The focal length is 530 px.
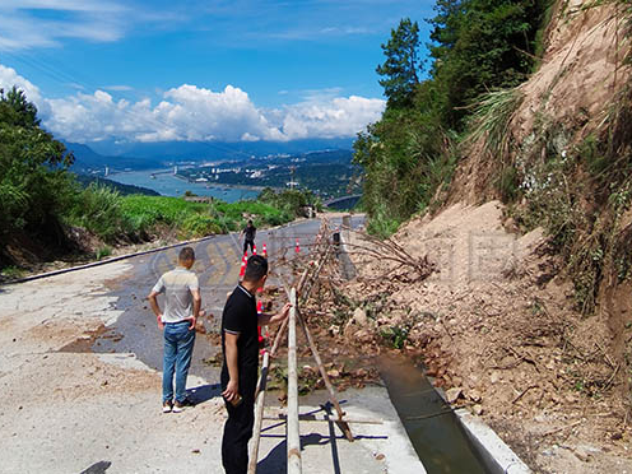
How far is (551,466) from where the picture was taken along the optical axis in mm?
4323

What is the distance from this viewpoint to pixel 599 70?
28.7ft

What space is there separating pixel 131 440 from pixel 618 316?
205 inches

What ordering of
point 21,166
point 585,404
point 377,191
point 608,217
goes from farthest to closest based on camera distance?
point 377,191 > point 21,166 > point 608,217 > point 585,404

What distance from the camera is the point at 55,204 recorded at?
19885 mm

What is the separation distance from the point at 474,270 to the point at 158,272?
11464mm

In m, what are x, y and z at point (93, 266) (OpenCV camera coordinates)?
(-7.68, 1.04, 18.63)

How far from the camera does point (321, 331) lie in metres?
9.07

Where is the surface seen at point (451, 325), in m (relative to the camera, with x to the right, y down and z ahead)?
(1.95, 1.27, 7.55)

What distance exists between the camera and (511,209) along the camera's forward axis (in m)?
9.52

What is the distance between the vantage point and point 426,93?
902 inches

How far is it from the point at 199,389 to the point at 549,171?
6.20 meters

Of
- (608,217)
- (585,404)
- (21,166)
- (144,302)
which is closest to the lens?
(585,404)

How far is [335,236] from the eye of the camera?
1668cm

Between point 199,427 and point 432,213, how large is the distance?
406 inches

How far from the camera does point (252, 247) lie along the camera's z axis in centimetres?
1821

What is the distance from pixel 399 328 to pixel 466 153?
22.3ft

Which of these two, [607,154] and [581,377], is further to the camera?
[607,154]

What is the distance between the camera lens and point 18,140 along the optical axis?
716 inches

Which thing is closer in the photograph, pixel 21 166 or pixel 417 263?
pixel 417 263

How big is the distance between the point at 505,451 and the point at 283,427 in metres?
2.17

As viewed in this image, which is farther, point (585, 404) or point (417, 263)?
point (417, 263)

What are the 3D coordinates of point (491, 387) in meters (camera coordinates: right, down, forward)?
(1.98, 1.71, 5.94)
